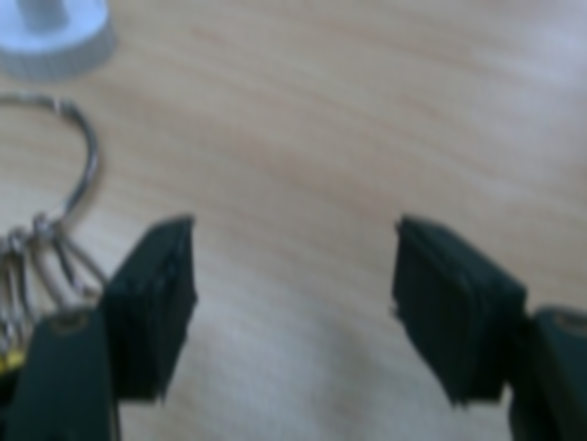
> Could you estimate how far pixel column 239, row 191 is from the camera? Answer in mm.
155 mm
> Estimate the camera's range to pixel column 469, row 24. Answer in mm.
241 mm
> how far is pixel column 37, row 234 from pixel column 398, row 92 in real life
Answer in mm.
169 mm
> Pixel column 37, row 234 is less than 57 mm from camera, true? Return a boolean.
False
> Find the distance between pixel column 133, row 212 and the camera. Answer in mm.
144 mm
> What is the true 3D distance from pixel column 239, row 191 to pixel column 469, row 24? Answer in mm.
183 mm
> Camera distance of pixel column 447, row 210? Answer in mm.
161 mm
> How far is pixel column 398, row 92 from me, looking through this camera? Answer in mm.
198 mm
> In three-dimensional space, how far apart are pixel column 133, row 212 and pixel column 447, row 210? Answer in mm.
120 mm
